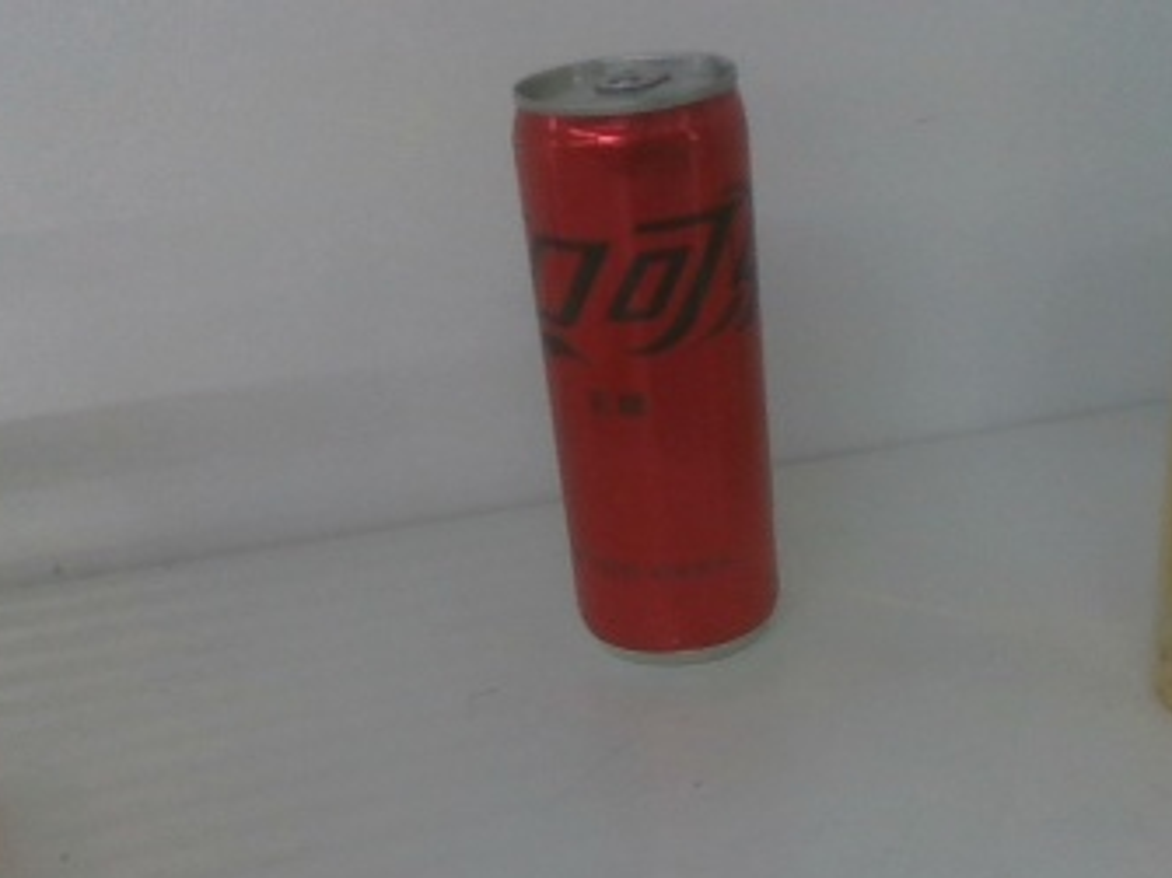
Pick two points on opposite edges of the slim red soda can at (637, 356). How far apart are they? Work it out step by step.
Real span: about 5.2 cm
Endpoints: (547, 363), (760, 347)
Span in pixels = sqrt((760 - 547)^2 + (363 - 347)^2) = 214 px
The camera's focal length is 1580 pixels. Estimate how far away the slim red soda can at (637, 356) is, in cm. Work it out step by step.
Distance from the camera = focal length * real span / span in pixels = 1580 * 5.2 / 214 = 38.4 cm
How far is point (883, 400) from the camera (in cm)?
54.2
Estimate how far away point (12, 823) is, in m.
0.382
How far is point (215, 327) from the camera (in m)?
0.477
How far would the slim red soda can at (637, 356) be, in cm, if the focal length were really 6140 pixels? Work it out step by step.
Distance from the camera = focal length * real span / span in pixels = 6140 * 5.2 / 214 = 149.2 cm
